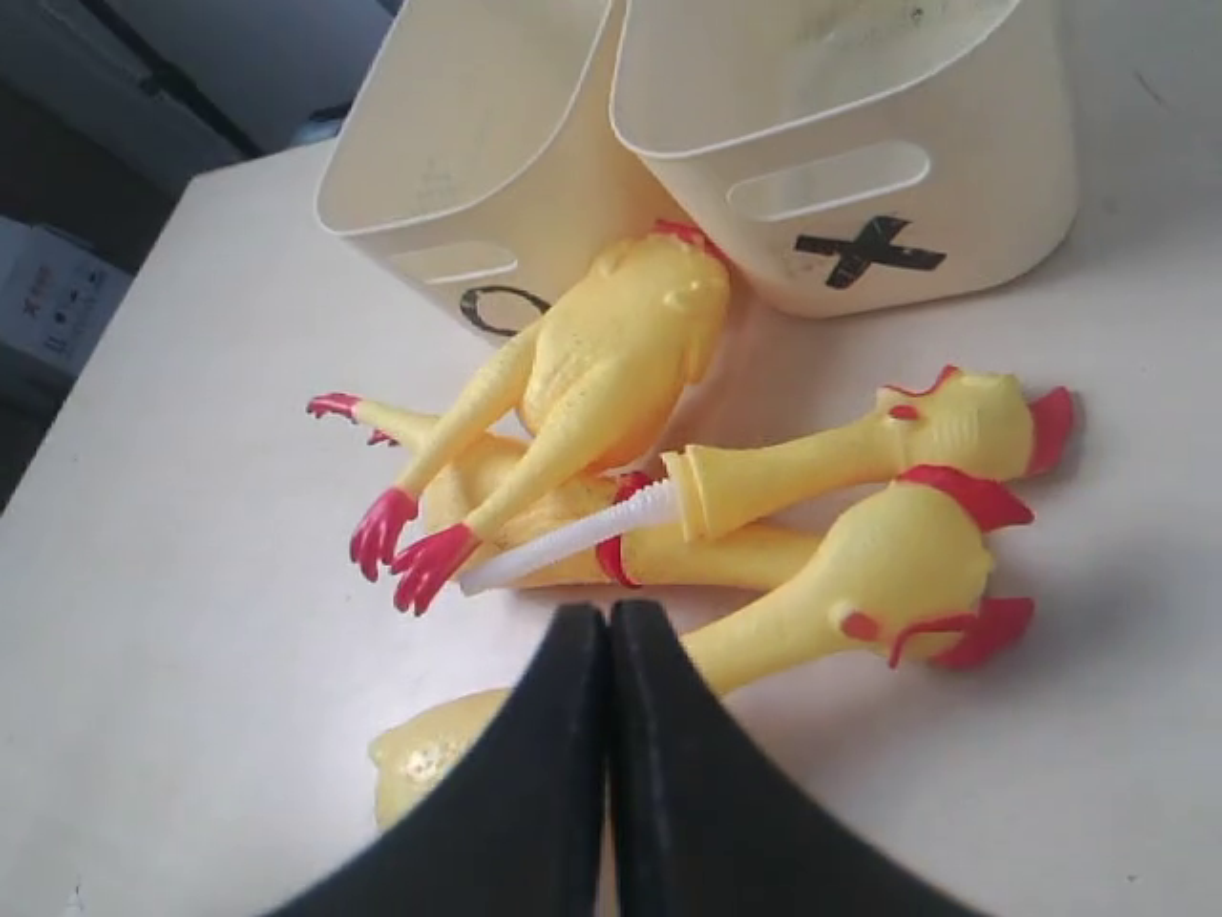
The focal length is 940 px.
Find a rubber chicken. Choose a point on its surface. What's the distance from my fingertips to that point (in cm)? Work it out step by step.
Where the fingertips would meet: at (620, 683), depth ≈ 12.0 cm
Rubber chicken: at (596, 373), depth ≈ 42.1 cm
Ahead = object depth - fingertip depth = 42.1 - 12.0 = 30.1 cm
Right of the fingertips ≈ -0.7 cm
Down from the fingertips ≈ -5.4 cm
Straight-line distance = sqrt(ahead^2 + right^2 + down^2) = sqrt(30.1^2 + (-0.7)^2 + (-5.4)^2) = 30.6 cm
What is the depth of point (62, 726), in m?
0.671
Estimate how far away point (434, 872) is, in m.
0.063
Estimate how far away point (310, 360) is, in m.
0.735
